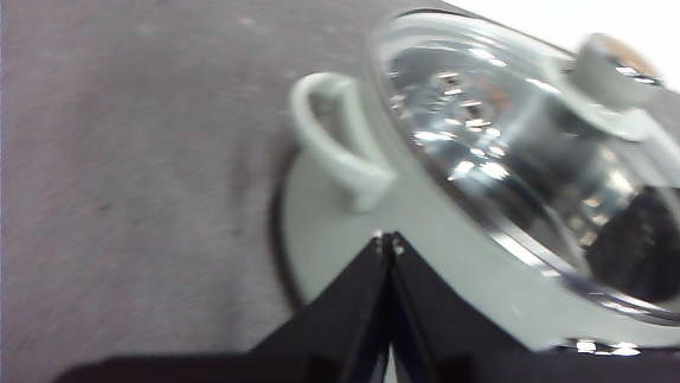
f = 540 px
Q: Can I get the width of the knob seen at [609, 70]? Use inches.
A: 1.6 inches
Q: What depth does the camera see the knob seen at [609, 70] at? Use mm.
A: 270 millimetres
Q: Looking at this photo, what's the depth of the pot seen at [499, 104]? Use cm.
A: 40.0 centimetres
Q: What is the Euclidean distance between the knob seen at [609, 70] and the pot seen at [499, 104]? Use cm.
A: 13.4 centimetres
